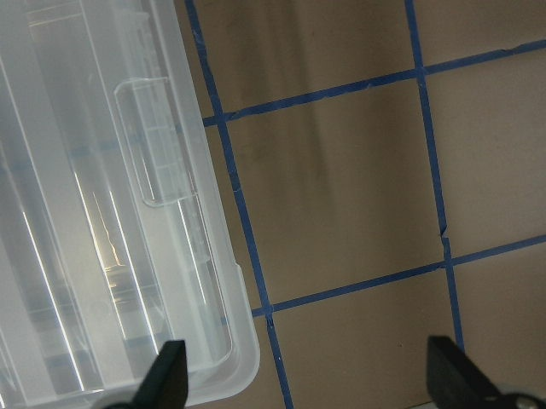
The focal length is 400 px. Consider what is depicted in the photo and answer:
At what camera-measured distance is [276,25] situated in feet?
1.431

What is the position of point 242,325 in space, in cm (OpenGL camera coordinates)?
(-2.5, -9.7, -31.5)

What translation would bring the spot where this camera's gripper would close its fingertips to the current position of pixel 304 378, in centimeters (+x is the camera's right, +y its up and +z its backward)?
(2.7, -16.9, -35.5)

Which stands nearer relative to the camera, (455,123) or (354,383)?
(455,123)

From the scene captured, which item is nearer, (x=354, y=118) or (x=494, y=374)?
(x=354, y=118)

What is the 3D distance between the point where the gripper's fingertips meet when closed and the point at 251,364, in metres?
0.172

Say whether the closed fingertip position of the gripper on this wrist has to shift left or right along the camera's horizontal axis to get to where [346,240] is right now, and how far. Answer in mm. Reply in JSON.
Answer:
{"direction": "right", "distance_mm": 77}

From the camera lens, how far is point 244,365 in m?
0.315

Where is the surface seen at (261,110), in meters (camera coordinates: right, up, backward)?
(-0.015, 0.107, -0.451)

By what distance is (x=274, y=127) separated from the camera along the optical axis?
1.493 feet

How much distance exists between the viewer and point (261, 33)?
0.436m

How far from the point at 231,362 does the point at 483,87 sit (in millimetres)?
415

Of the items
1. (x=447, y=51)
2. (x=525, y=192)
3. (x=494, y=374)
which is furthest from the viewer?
(x=494, y=374)

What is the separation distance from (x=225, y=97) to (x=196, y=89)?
33 millimetres

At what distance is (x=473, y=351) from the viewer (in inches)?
20.91

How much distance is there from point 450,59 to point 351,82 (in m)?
0.120

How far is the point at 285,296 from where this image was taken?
49.3 centimetres

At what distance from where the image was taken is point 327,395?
523 mm

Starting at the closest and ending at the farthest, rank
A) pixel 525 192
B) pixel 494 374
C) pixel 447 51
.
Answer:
pixel 447 51
pixel 525 192
pixel 494 374

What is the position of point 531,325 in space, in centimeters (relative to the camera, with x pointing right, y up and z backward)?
(34.7, -16.4, -53.2)

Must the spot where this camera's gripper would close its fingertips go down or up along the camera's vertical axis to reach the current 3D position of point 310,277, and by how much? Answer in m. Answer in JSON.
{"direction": "down", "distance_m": 0.033}

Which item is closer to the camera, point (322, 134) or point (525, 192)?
point (322, 134)

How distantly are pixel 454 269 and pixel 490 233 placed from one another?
0.065 meters

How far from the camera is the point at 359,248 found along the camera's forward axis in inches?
19.31

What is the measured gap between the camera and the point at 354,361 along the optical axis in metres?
0.517

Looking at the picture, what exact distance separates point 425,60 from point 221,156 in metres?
0.259

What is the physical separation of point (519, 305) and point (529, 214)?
0.124 meters
